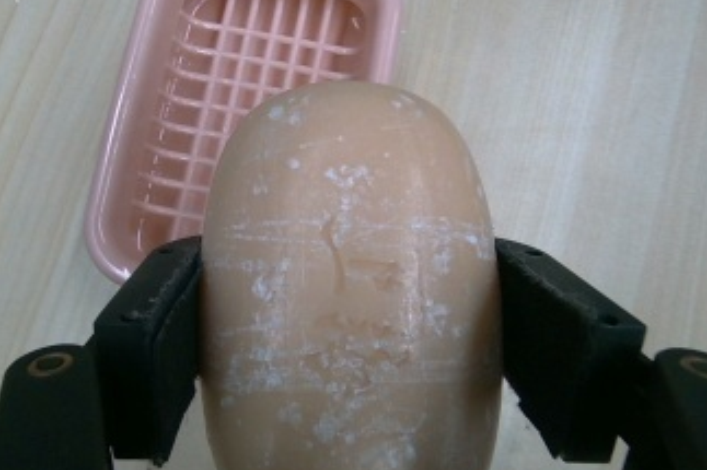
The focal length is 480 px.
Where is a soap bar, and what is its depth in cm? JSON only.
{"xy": [351, 361], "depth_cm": 7.2}
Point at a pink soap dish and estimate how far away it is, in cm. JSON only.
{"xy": [239, 38], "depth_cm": 17.2}
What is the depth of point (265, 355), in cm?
7.4
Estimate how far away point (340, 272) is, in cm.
7.4
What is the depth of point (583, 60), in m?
0.183
